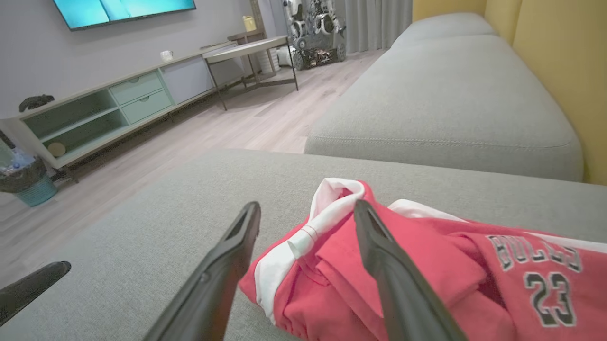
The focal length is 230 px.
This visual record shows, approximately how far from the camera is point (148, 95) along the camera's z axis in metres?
1.883

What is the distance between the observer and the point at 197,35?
2424 millimetres

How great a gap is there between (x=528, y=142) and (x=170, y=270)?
0.589 metres

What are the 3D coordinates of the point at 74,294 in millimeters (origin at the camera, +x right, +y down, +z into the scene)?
(-291, 133, 282)

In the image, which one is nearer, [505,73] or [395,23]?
[505,73]

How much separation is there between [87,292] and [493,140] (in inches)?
26.09

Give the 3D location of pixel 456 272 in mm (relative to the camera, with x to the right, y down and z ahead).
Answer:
(88, 48, 133)

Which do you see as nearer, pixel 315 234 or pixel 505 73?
pixel 315 234

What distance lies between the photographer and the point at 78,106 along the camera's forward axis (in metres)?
1.611

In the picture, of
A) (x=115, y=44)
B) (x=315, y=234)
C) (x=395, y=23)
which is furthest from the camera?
(x=395, y=23)

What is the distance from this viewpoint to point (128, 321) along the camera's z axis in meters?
0.232

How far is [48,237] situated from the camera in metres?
1.090

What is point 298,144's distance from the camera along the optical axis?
132.3 centimetres

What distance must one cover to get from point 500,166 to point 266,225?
1.388 ft

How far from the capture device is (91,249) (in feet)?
1.133

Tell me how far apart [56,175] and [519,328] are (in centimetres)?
246.6

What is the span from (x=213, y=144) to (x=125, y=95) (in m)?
0.865

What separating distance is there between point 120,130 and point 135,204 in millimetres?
1798

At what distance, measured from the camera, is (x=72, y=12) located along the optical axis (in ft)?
5.089

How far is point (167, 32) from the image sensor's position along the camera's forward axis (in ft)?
7.102

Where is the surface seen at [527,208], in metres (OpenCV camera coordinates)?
(0.233, 0.020, 0.235)

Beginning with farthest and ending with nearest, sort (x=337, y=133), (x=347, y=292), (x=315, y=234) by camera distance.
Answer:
(x=337, y=133)
(x=315, y=234)
(x=347, y=292)

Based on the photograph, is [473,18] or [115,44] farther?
[115,44]
